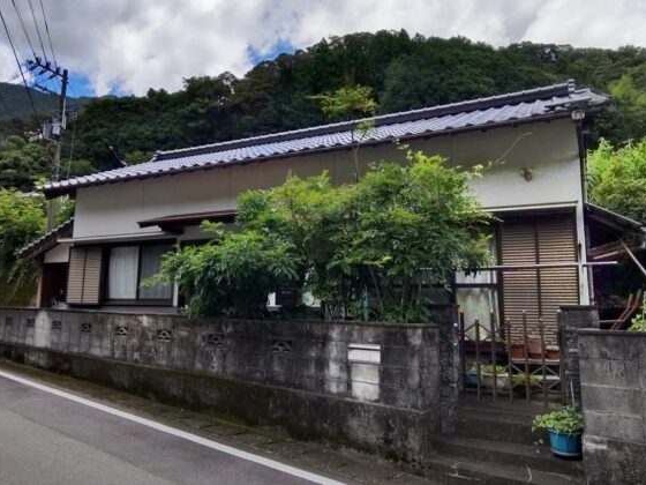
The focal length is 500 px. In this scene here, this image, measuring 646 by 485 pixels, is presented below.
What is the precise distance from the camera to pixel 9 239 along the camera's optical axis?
20.8 m

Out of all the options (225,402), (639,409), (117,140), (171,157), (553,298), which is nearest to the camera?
(639,409)

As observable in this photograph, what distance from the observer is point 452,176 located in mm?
5926

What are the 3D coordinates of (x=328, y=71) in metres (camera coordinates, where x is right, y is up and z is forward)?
(0.37, 13.98, 41.05)

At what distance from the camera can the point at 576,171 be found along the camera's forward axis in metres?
8.02

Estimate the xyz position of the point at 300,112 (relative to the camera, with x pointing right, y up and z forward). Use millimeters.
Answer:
(-1765, 9915, 38304)

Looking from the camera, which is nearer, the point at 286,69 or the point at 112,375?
the point at 112,375

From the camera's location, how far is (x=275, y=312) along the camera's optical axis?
23.6ft

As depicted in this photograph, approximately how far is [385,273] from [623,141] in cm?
2251

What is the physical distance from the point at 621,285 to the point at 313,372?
26.0ft

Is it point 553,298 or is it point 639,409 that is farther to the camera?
point 553,298

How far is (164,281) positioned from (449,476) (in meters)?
4.18

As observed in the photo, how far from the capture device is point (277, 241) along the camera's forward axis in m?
6.39

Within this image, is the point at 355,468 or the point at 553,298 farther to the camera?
the point at 553,298

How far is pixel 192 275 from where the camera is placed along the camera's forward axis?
6499mm

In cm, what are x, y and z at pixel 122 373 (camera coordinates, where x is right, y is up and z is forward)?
(-321, -210, 788)

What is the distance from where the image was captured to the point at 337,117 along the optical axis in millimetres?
8613

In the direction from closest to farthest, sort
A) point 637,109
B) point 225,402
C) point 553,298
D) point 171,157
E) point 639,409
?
point 639,409 < point 225,402 < point 553,298 < point 171,157 < point 637,109

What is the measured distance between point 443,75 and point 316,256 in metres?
29.6

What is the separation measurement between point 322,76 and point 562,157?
35004 millimetres

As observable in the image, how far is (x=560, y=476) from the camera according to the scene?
454cm

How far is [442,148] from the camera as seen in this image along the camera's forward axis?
907cm

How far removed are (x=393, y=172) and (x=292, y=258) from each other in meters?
1.62
